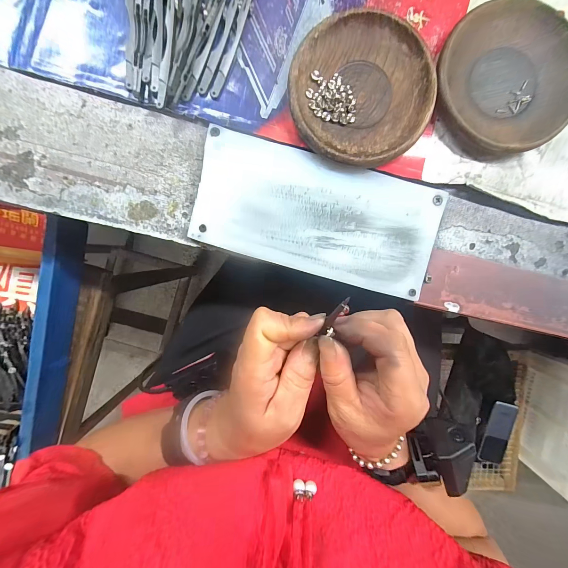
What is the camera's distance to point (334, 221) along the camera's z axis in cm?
22.0

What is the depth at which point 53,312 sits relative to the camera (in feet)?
1.138

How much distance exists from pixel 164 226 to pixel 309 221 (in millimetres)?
120

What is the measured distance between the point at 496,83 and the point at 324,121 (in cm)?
14.8

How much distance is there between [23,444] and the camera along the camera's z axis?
353 mm

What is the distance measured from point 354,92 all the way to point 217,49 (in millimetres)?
114

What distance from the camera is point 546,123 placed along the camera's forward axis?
0.210 meters

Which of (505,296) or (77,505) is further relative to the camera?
(505,296)

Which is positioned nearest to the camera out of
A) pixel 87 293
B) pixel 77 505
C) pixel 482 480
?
pixel 77 505

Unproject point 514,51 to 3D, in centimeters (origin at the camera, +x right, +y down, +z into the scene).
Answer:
(18.9, -19.1, 21.2)

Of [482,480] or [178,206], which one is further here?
[482,480]

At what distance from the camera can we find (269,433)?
0.182 m

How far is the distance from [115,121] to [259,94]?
0.119 metres

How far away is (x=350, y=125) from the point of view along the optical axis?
21.4cm

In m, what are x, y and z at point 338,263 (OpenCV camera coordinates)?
(0.046, -0.018, 0.223)

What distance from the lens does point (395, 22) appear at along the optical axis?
20.0 centimetres

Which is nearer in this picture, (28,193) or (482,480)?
(28,193)

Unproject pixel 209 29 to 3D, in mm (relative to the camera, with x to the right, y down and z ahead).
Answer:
(-57, -198, 207)

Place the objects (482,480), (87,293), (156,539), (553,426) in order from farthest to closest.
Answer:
(553,426) → (482,480) → (87,293) → (156,539)

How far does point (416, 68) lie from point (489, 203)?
124 mm

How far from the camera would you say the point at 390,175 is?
0.715 feet

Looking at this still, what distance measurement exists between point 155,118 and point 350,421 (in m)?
0.275

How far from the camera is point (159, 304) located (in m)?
0.877
